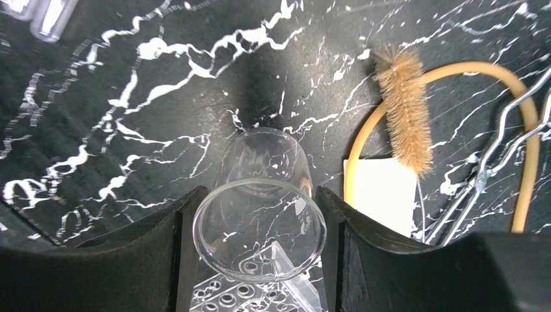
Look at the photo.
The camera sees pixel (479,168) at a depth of nine inches.
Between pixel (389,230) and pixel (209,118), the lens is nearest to pixel (389,230).
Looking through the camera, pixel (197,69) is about eight inches away.
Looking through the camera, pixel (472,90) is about eight inches away.
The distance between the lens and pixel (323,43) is eight inches.
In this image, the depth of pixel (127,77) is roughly eight inches.
